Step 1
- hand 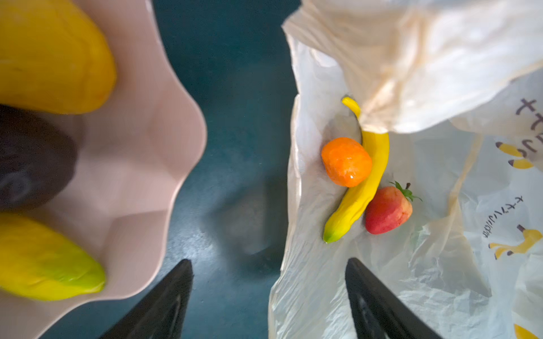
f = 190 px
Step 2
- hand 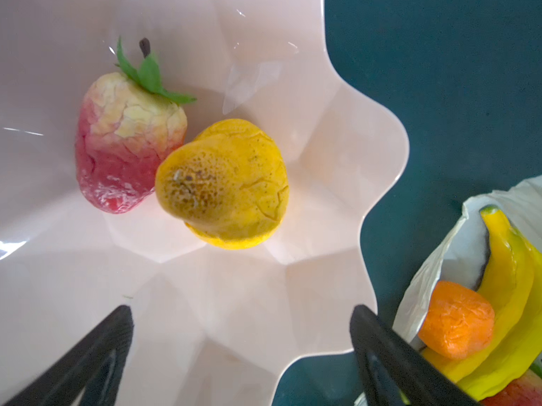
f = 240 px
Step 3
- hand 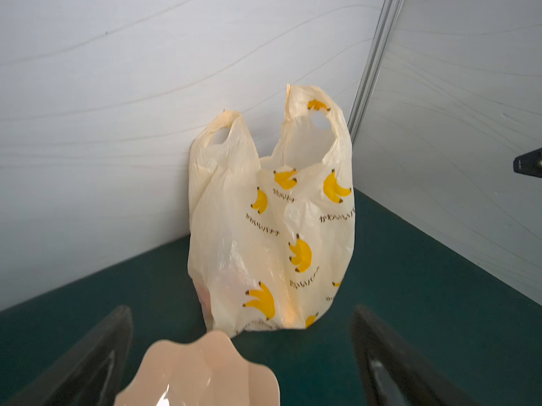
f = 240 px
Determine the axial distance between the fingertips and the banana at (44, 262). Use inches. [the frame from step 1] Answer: Approx. 0.6 inches.
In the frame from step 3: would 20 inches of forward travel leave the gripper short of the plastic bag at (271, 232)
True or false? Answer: False
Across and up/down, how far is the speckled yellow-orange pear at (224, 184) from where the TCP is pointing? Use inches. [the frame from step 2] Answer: 0.2 inches left and 1.8 inches up, then it's aligned.
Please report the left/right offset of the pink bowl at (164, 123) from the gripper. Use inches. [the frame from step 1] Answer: About 2.9 inches left, I think.
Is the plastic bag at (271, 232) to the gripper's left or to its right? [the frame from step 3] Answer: The plastic bag at (271, 232)? right.
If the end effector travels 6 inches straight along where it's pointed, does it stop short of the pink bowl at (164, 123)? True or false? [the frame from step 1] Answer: False
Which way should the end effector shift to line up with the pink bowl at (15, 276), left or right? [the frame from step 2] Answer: The answer is left.
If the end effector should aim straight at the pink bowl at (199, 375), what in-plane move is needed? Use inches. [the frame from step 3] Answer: 2.4 inches left and 12.5 inches down, then it's aligned.
